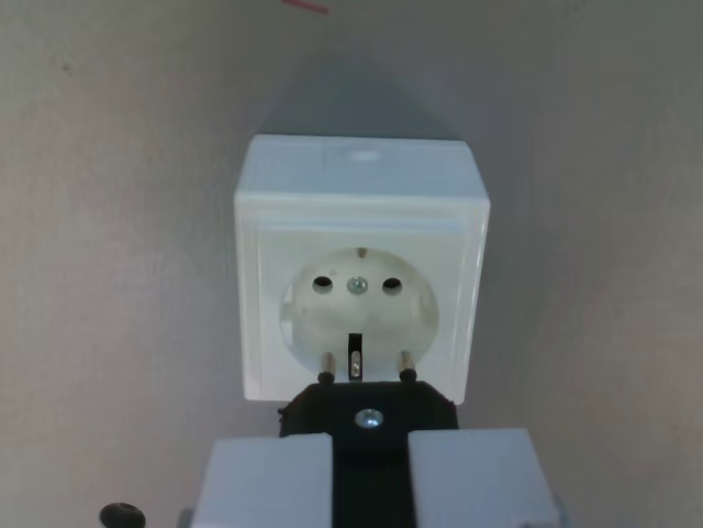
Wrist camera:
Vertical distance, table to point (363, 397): 9.5 centimetres
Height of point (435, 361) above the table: 5.0 centimetres
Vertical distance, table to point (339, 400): 9.6 centimetres
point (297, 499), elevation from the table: 12.0 centimetres
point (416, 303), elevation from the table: 3.8 centimetres
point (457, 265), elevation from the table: 4.9 centimetres
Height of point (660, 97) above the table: 0.0 centimetres
